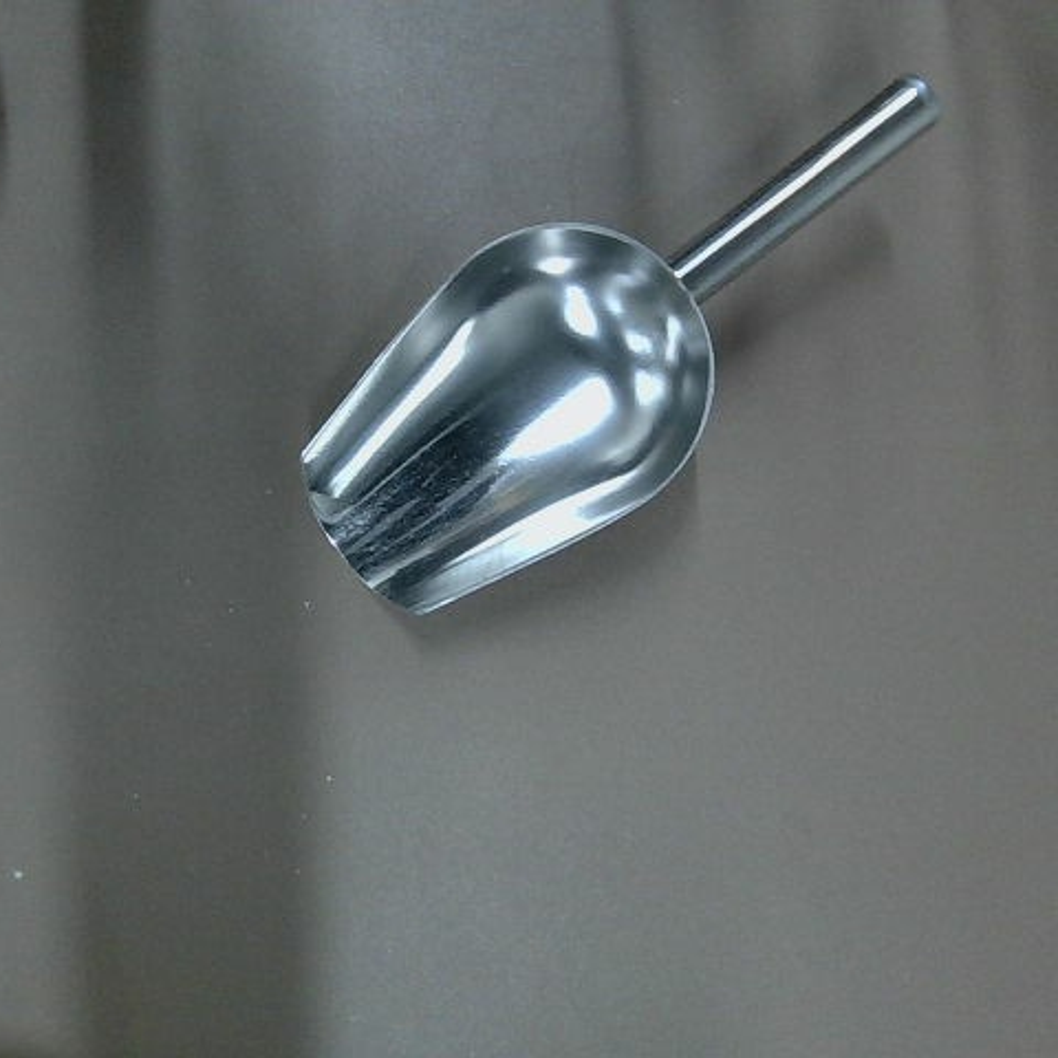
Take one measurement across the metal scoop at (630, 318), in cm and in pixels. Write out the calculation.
True size ≈ 7.9 cm
Endpoints: (539, 227), (712, 400)
Apparent size = sqrt((712 - 539)^2 + (400 - 227)^2) = 245 px
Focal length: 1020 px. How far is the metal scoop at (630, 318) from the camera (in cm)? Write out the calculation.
Depth = focal length * true size / apparent size = 1020 * 7.9 / 245 = 32.9 cm
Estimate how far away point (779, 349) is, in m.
0.367
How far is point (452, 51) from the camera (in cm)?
37.1
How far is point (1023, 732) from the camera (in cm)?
36.4
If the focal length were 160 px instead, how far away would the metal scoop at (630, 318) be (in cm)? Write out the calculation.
Depth = focal length * true size / apparent size = 160 * 7.9 / 245 = 5.2 cm
